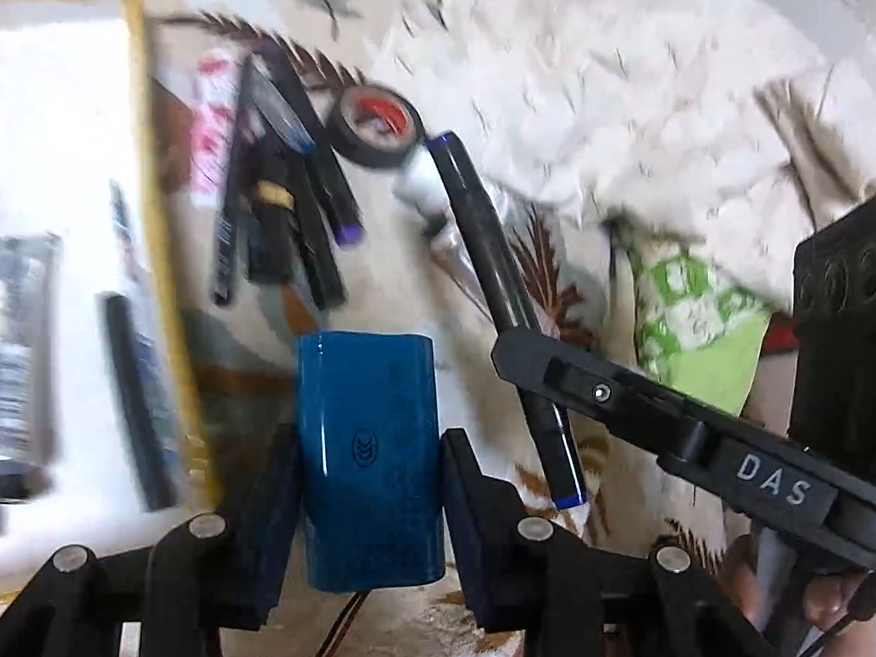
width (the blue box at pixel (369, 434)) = 34 mm
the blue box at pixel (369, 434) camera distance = 119 mm
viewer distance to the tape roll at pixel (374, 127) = 278 mm
